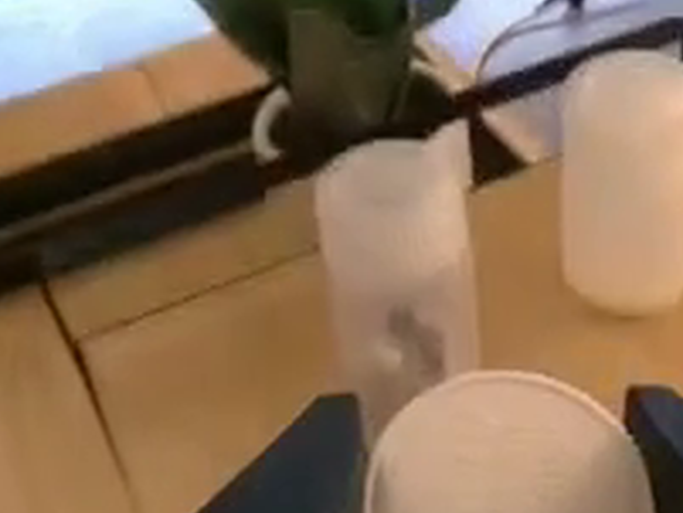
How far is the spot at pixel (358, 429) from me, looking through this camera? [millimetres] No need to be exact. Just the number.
97
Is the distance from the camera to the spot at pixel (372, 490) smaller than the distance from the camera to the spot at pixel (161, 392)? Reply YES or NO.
YES
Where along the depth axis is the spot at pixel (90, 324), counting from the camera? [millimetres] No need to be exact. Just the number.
541
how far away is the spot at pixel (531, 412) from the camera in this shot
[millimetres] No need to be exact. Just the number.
97
